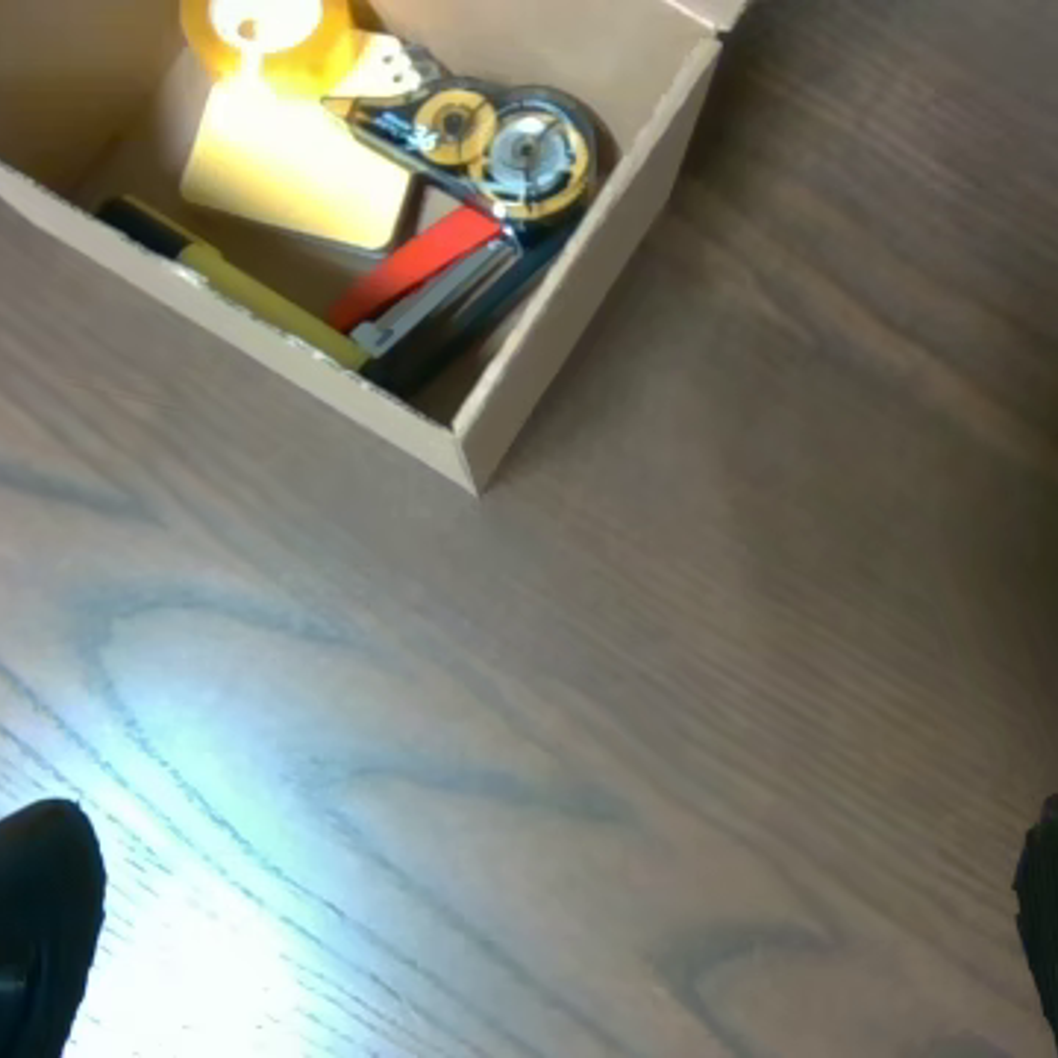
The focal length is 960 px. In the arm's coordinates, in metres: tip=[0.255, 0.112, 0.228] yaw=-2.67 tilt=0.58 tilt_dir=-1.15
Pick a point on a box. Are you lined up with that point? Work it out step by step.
Box: at (45, 86)
Where the gripper would land: (530, 731)
Error right in the picture ≈ -0.157 m
Error up in the picture ≈ 0.203 m
Picture right, in the arm's axes = (cos(yaw), sin(yaw)) = (cos(-2.67), sin(-2.67)) = (-0.891, -0.454)
Picture up, in the arm's axes = (-sin(yaw), cos(yaw)) = (0.454, -0.891)
Move = error right × picture right + error up × picture up = -0.157 × (-0.891, -0.454) + 0.203 × (0.454, -0.891) = (0.232, -0.110) m
New position = tip + move = (0.255, 0.112) + (0.232, -0.110) = (0.487, 0.002) m
Distance to move = √(0.232² + (-0.110)²) = 0.257 m
Lined up (within 0.02 m)? 0.257 ≥ 0.02, so no
